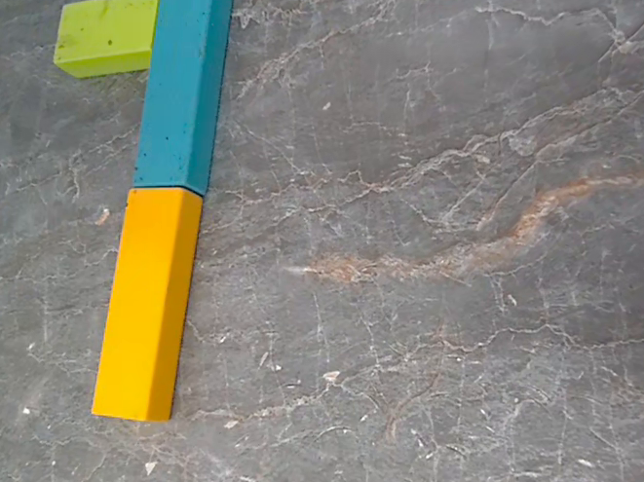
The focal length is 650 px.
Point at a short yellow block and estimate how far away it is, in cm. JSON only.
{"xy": [150, 296], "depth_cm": 27.0}
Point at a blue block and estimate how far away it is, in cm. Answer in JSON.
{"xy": [195, 4], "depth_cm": 28.8}
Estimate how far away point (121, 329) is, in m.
0.272
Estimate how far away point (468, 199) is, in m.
0.242
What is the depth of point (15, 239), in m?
0.325
